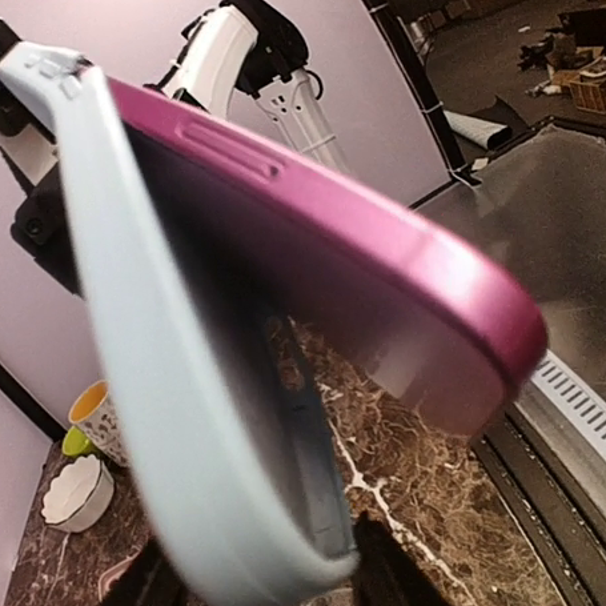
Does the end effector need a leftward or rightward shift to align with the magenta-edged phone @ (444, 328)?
right
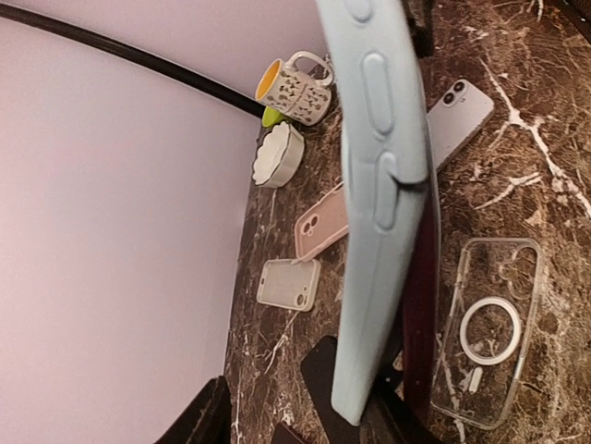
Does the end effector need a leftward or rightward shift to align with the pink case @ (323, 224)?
right
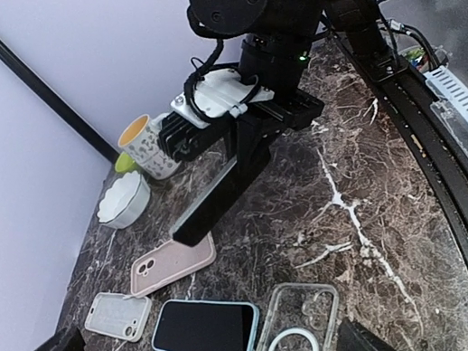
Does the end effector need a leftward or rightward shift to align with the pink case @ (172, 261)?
left
